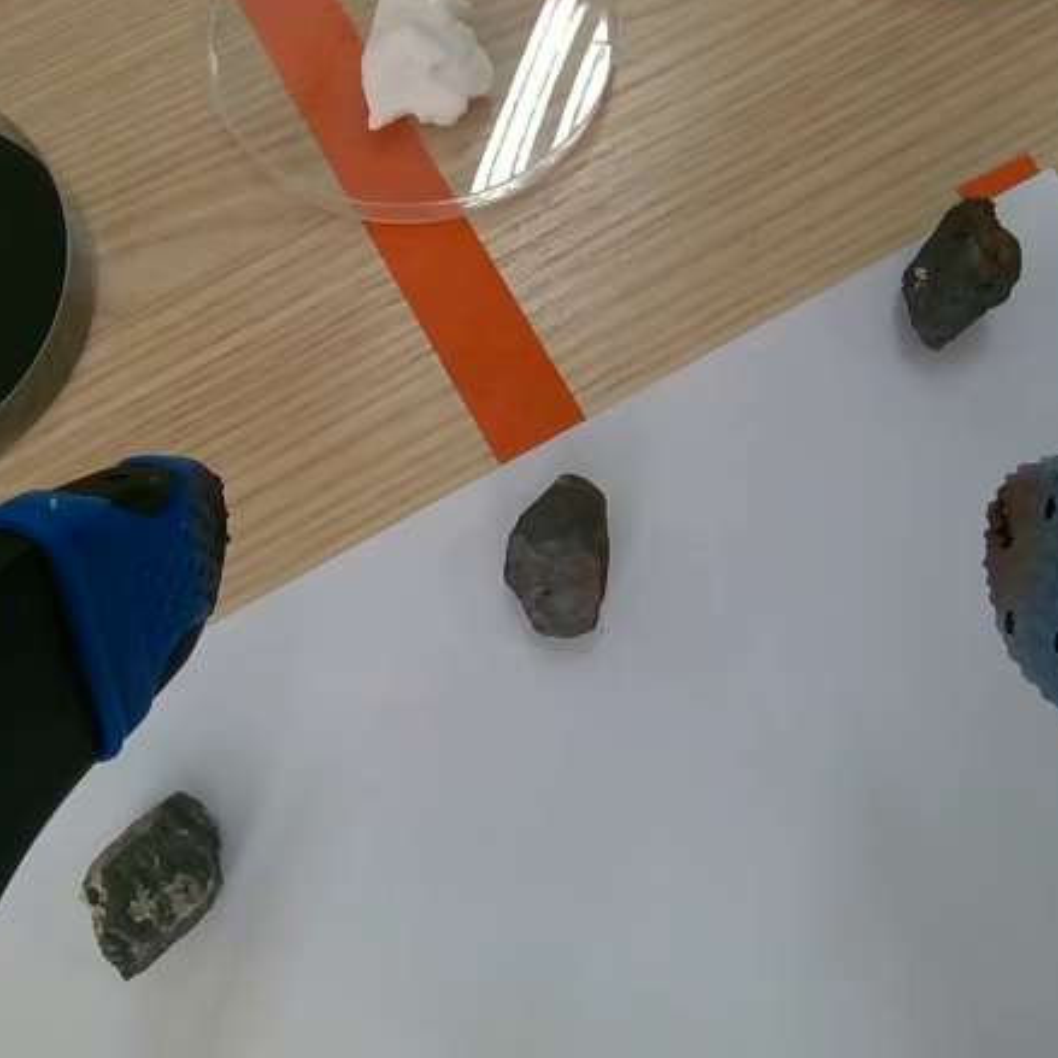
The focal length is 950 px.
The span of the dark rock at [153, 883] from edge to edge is 1.9 centimetres.
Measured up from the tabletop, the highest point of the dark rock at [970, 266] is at 2.1 centimetres.
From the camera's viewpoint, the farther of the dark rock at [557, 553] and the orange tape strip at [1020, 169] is the orange tape strip.
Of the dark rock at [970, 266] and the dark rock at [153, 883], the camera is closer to the dark rock at [153, 883].
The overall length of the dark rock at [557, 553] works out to 2.9 centimetres.
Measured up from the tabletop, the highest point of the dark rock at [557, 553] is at 2.6 centimetres.
